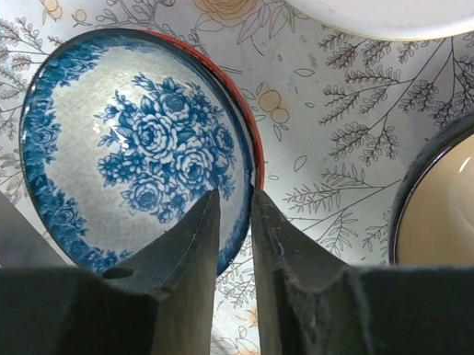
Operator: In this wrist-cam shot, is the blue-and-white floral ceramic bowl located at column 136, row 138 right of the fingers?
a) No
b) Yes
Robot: a
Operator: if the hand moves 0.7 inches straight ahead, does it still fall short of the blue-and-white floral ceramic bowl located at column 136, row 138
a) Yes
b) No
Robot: a
